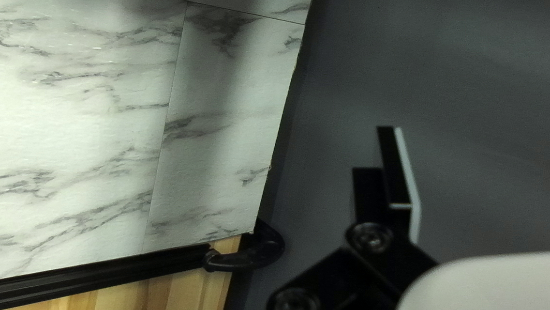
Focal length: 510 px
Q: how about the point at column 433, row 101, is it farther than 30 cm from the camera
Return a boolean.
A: true
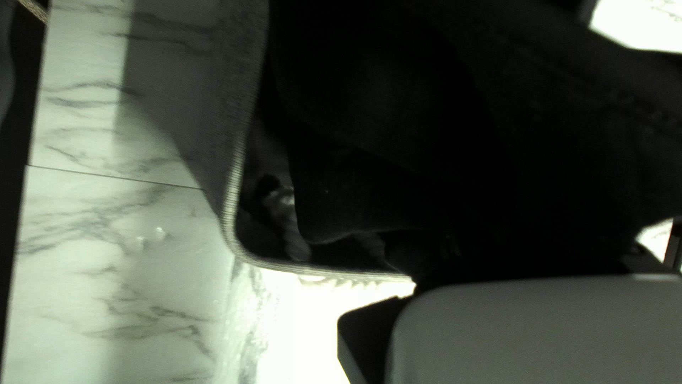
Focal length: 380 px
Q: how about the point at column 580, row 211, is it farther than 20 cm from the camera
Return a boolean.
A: false
